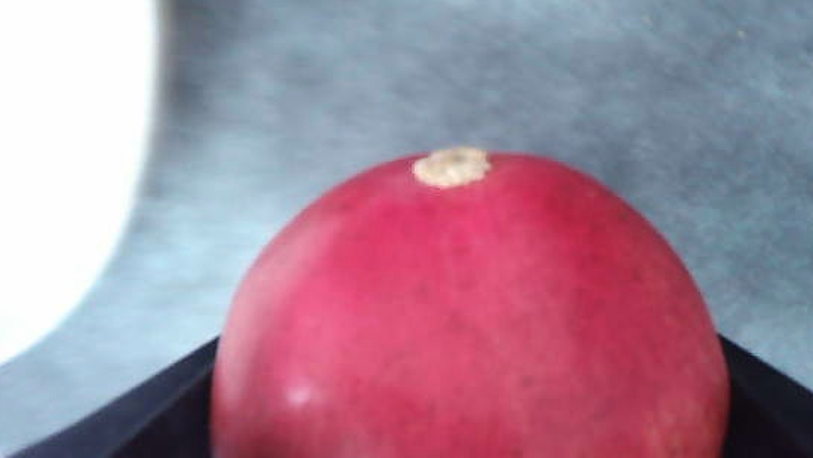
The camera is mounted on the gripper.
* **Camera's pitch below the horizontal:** 64 deg
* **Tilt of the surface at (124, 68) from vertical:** 68 deg
